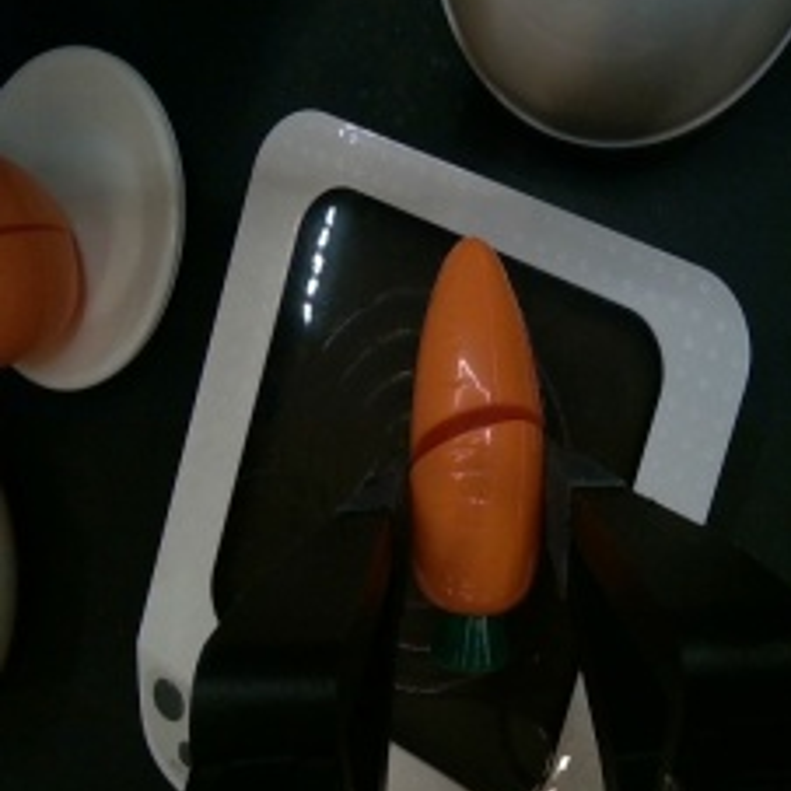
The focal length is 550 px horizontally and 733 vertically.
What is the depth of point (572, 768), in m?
0.161
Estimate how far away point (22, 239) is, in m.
0.188
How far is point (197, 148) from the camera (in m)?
0.213
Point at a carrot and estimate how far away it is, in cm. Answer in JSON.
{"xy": [474, 393], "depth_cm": 13.5}
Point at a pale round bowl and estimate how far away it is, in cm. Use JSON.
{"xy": [635, 43], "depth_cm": 14.9}
